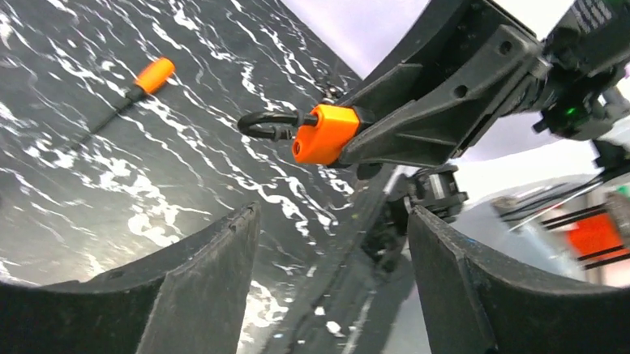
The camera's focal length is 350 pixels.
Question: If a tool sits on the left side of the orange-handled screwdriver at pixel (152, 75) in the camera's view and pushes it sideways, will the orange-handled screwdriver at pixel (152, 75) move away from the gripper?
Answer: No.

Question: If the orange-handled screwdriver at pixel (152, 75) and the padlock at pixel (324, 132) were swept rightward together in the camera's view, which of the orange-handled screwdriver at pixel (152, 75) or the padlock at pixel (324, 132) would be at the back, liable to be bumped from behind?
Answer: The orange-handled screwdriver.

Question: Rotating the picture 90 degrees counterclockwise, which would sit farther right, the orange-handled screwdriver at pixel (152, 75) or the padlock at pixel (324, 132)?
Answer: The padlock.

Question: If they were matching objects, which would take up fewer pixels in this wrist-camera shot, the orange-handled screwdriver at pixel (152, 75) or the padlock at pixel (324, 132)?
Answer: The orange-handled screwdriver.

